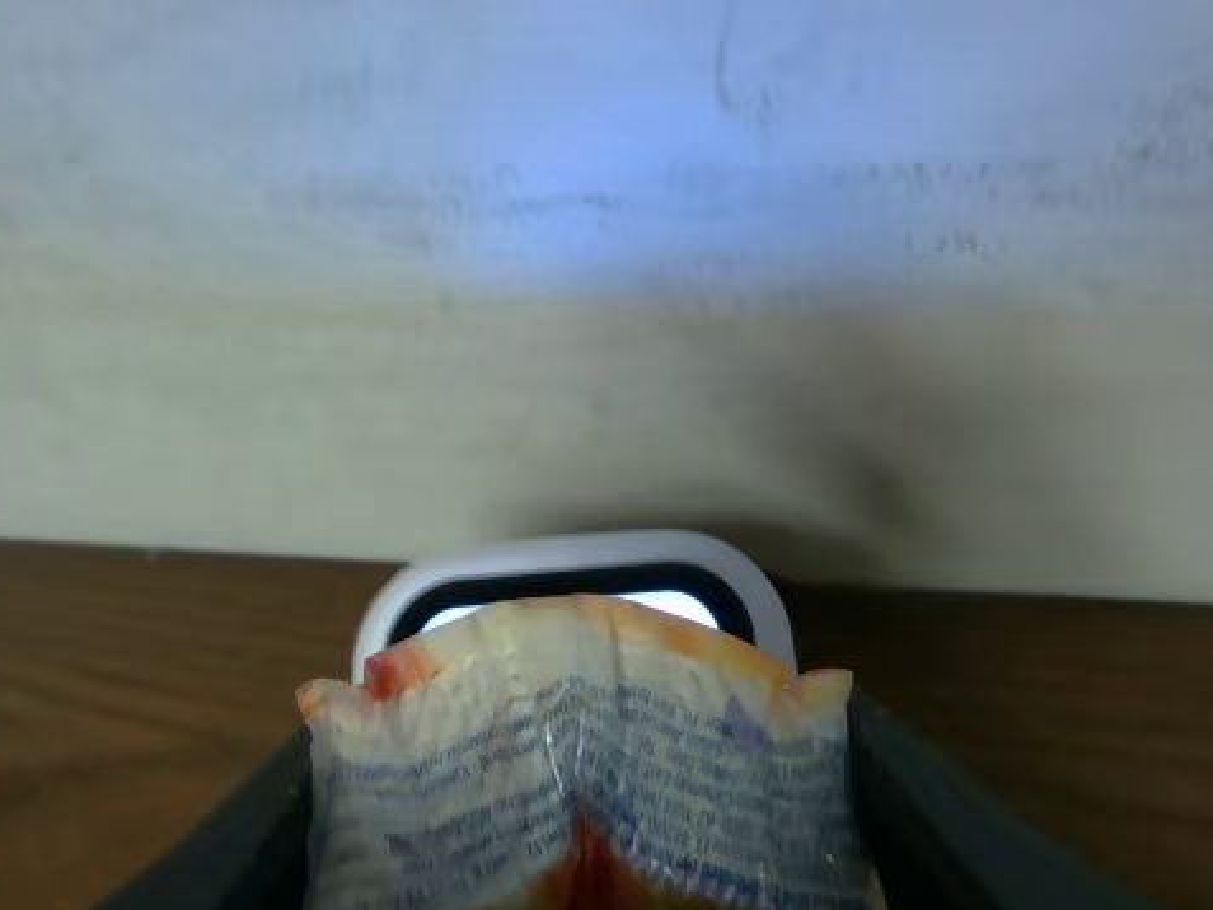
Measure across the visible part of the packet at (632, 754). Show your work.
Real size ≈ 5.2 cm
Endpoints: (314, 756), (845, 754)
Size in pixels = √((845 − 314)² + (756 − 754)²) = 531 px
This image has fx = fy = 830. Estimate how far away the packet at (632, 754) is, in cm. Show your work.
Distance from the camera = focal length × real size ÷ size in pixels = 830 × 5.2 ÷ 531 = 8.1 cm
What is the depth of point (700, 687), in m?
0.08
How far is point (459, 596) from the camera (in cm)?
16.9
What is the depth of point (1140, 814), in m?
0.20
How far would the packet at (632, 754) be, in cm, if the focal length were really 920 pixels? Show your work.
Distance from the camera = focal length × real size ÷ size in pixels = 920 × 5.2 ÷ 531 = 9.0 cm
